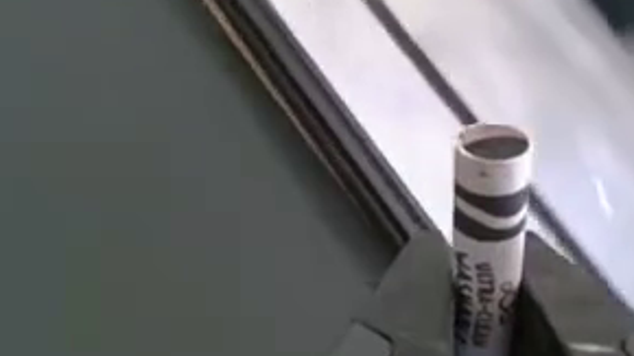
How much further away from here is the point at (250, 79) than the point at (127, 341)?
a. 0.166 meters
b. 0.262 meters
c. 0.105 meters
c
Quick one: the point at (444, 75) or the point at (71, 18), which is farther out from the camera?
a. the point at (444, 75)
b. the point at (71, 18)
a
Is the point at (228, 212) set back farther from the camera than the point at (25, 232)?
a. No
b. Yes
b
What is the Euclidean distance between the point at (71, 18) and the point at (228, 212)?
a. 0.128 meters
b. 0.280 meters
a
